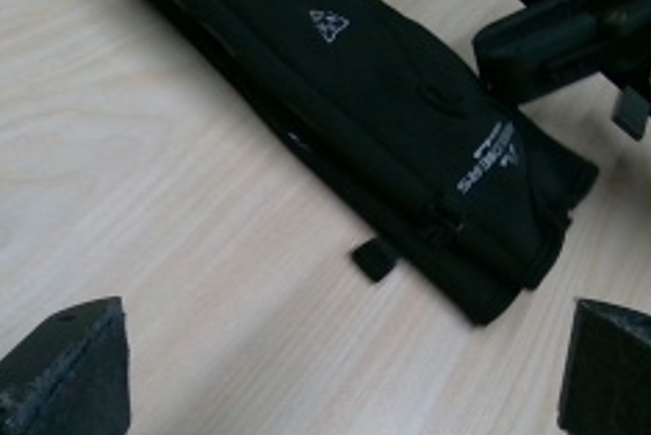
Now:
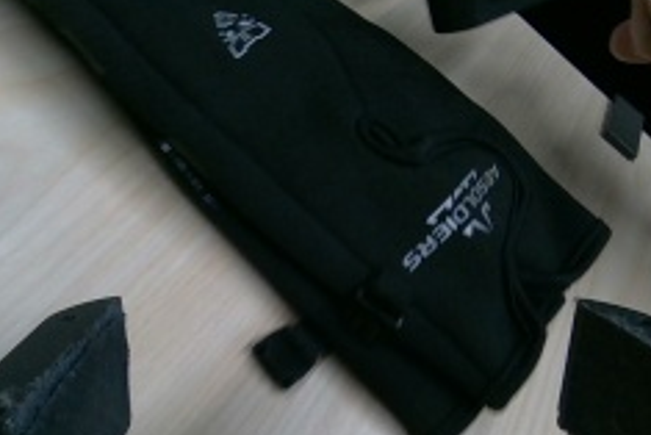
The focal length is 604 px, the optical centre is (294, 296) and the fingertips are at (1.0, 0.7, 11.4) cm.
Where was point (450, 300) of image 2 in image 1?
[493, 212]
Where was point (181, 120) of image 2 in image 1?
[292, 87]
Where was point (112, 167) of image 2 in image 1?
[235, 130]
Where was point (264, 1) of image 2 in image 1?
[342, 3]
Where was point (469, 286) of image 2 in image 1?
[507, 202]
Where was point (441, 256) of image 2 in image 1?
[485, 180]
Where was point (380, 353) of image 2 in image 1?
[443, 254]
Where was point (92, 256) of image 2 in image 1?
[226, 191]
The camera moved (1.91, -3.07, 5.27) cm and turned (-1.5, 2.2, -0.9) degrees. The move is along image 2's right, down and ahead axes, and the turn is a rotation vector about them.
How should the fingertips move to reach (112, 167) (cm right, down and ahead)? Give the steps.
In image 1: (235, 130)
Lens distortion: small
Corrected for the turn = (235, 130) rotated by (1.5, -2.2, 0.9) degrees = (214, 111)
Shift in x = 214 − 112 = 102 px
Pixels from centre = 214 − 294 = -80 px
Depth = (focal length × move right − pixels from centre × move ahead) / shift = (604 × 1.91 − (-80) × 5.27) / 102 = (1153.64 − (-421.6)) / 102 = 1575.24 / 102 = 15.4 cm
Right of the camera = (x − centre x) × depth / focal length = (112 − 294) × 15.4 / 604 = -4.6 cm
Down from the camera = (y − centre y) × depth / focal length = (167 − 296) × 15.4 / 604 = -3.3 cm
Offset = (right, down, depth) − fingertips = (-4.6, -3.3, 15.4) − (1.0, 0.7, 11.4) = (-5.6, -4.0, 4.0) cm
Is that point where the fingertips would close? no
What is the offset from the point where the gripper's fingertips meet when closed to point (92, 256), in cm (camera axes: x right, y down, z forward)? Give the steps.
In image 1: (226, 191)
Lens distortion: small
Corrected for the turn = (226, 191) rotated by (1.5, -2.2, 0.9) degrees = (204, 173)
Shift in x = 204 − 92 = 112 px
Pixels from centre = 204 − 294 = -90 px
Depth = (focal length × move right − pixels from centre × move ahead) / shift = (604 × 1.91 − (-90) × 5.27) / 112 = (1153.64 − (-474.3)) / 112 = 1627.94 / 112 = 14.5 cm
Right of the camera = (x − centre x) × depth / focal length = (92 − 294) × 14.5 / 604 = -4.8 cm
Down from the camera = (y − centre y) × depth / focal length = (256 − 296) × 14.5 / 604 = -1.0 cm
Offset = (right, down, depth) − fingertips = (-4.8, -1.0, 14.5) − (1.0, 0.7, 11.4) = (-5.8, -1.7, 3.1) cm
Is that point where the fingertips would close? no
